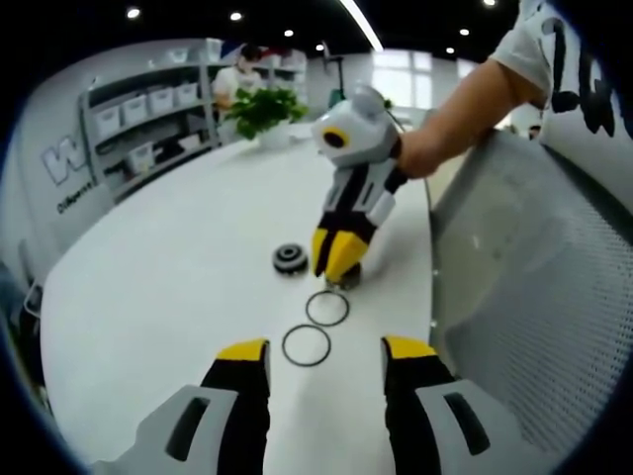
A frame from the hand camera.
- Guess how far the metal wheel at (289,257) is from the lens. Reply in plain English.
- In camera coordinates, the metal wheel at (289,257) has a depth of 23.8 centimetres.
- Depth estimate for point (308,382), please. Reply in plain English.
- The camera is separated from point (308,382) by 14.4 centimetres.
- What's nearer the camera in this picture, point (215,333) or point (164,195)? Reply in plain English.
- Looking at point (215,333) and point (164,195), the camera sits closer to point (215,333).
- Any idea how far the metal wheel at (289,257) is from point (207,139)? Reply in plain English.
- The vector from the metal wheel at (289,257) to point (207,139) has a length of 281.8 centimetres.
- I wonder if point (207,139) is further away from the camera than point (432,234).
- Yep.
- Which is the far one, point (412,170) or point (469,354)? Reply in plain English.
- Ranking point (412,170) and point (469,354) by depth, the farther comes out as point (412,170).
